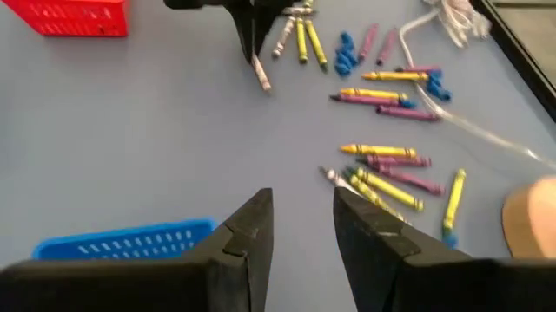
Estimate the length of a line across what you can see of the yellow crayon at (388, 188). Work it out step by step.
Real size ≈ 8.1 cm
Opposite edges: (355, 171), (423, 208)
Size in the image = √((423 - 355)² + (208 - 171)²) = 77 px
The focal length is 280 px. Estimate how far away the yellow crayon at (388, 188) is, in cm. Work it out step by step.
Depth = focal length · real size / size in the image = 280 · 8.1 / 77 = 29.5 cm
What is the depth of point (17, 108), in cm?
27.1
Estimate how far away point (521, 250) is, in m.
0.29
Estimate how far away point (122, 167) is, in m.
0.26
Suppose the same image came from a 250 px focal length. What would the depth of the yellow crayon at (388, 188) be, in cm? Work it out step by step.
Depth = focal length · real size / size in the image = 250 · 8.1 / 77 = 26.3 cm
